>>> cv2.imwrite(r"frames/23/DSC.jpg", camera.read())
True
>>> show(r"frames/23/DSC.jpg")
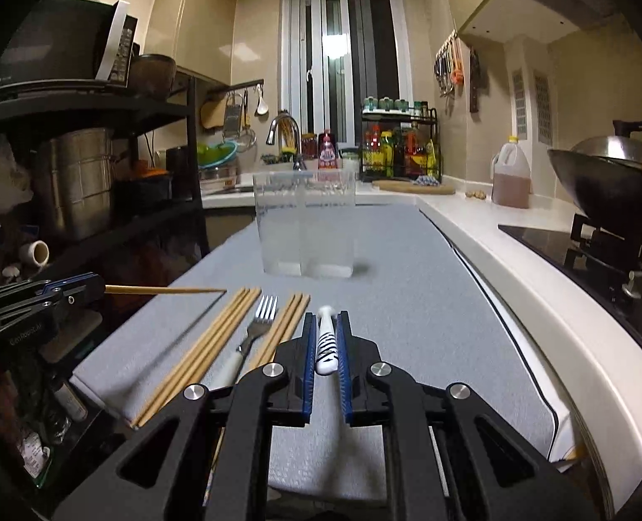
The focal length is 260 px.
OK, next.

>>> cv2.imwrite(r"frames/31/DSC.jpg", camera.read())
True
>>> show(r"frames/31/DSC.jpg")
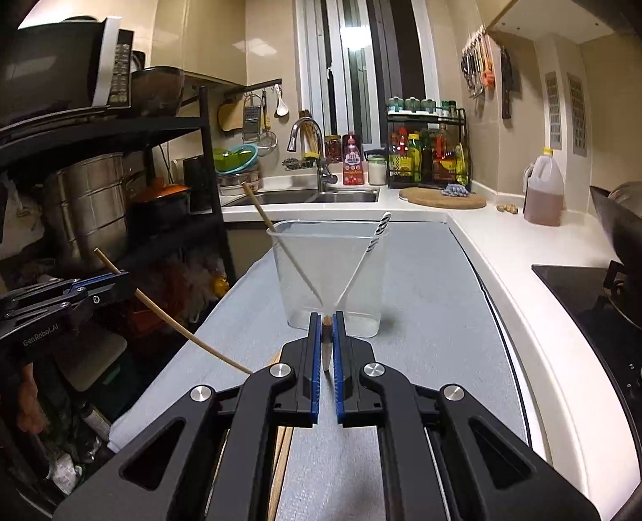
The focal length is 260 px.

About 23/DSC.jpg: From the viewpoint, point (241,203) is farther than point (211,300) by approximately 591 millimeters.
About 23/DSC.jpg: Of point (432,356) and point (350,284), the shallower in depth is point (432,356).
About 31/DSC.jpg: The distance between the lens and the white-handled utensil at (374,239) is 299 millimeters.
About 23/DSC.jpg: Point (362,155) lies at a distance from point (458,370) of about 1219 millimeters.
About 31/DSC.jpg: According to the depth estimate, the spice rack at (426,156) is 1090 millimeters from the camera.
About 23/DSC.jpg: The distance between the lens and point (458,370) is 192 millimeters.
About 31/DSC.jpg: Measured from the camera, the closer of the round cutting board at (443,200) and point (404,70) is the round cutting board at (443,200).
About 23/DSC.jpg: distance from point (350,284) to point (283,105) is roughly 1397 millimeters
